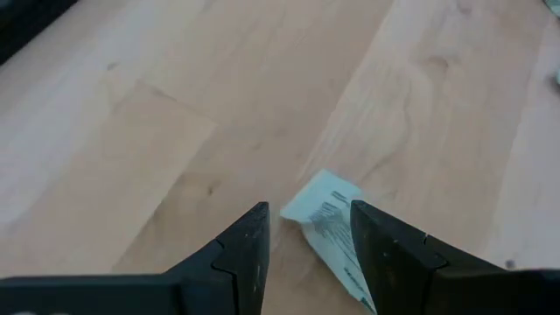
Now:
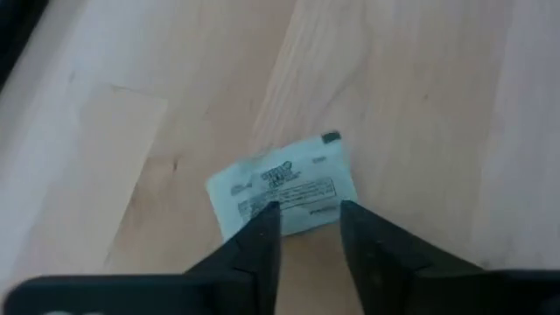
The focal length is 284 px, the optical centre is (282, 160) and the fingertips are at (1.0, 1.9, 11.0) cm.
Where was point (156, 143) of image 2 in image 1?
[193, 162]
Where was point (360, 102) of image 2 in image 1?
[394, 180]
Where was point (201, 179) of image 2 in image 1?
[235, 211]
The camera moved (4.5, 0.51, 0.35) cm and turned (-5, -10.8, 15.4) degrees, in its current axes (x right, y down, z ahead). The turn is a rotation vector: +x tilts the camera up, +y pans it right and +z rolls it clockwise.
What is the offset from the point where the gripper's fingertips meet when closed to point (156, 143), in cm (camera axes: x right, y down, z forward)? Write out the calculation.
In image 1: (193, 162)
Lens distortion: small
With the camera's turn undone = (193, 162) rotated by (5, 10.8, -15.4) degrees = (249, 153)
Parallax in x = 249 - 156 = 93 px
Pixels from centre = 249 - 282 = -33 px
Depth = (focal length × move right - pixels from centre × move ahead) / parallax = (284 × 4.5 - (-33) × 0.35) / 93 = (1278 - (-11.55)) / 93 = 1289.55 / 93 = 13.9 cm
Right of the camera = (x - centre x) × depth / focal length = (156 - 282) × 13.9 / 284 = -6.2 cm
Down from the camera = (y - centre y) × depth / focal length = (143 - 160) × 13.9 / 284 = -0.8 cm
Offset = (right, down, depth) - fingertips = (-6.2, -0.8, 13.9) - (1.0, 1.9, 11.0) = (-7.2, -2.7, 2.9) cm
Would the fingertips close on that exact spot? no
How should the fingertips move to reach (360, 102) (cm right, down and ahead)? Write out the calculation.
In image 1: (394, 180)
Lens distortion: small
With the camera's turn undone = (394, 180) rotated by (5, 10.8, -15.4) degrees = (459, 115)
Parallax in x = 459 - 360 = 99 px
Pixels from centre = 459 - 282 = 177 px
Depth = (focal length × move right - pixels from centre × move ahead) / parallax = (284 × 4.5 - 177 × 0.35) / 99 = (1278 - 61.95) / 99 = 1216.05 / 99 = 12.3 cm
Right of the camera = (x - centre x) × depth / focal length = (360 - 282) × 12.3 / 284 = 3.4 cm
Down from the camera = (y - centre y) × depth / focal length = (102 - 160) × 12.3 / 284 = -2.5 cm
Offset = (right, down, depth) - fingertips = (3.4, -2.5, 12.3) - (1.0, 1.9, 11.0) = (2.4, -4.4, 1.3) cm
Would the fingertips close on that exact spot? no
